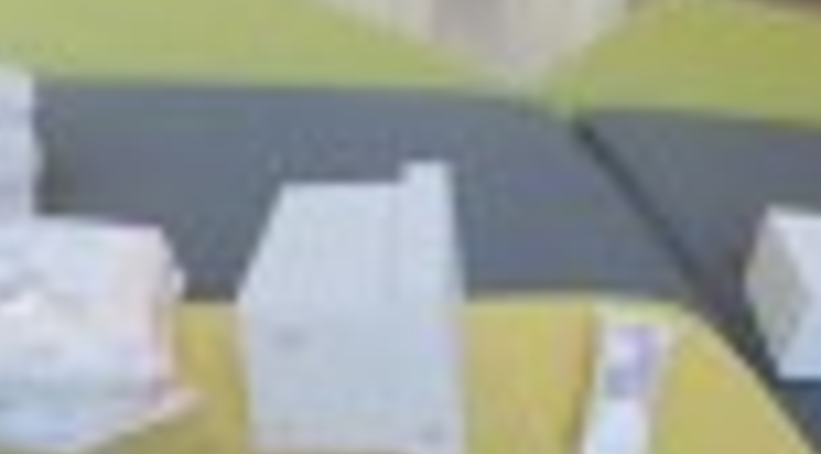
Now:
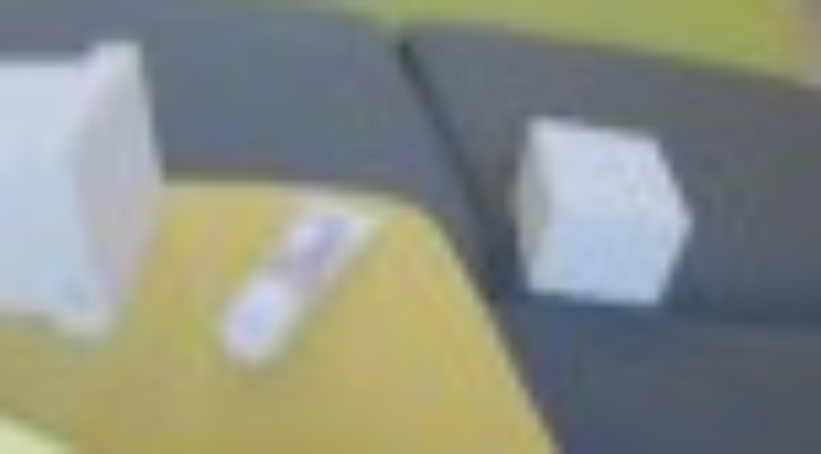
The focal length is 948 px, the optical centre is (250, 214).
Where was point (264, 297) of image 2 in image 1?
[616, 418]
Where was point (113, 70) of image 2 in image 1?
[430, 191]
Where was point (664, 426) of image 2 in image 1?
out of view
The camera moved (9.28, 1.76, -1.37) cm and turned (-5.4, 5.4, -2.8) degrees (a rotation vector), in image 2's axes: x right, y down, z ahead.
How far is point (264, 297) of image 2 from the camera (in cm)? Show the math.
In image 1: (616, 418)
Lens distortion: too large to triangulate
Depth by eye ~ 34.4 cm
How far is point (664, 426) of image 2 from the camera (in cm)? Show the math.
In image 1: out of view, so can't triangulate
Depth by eye ~ 39.9 cm
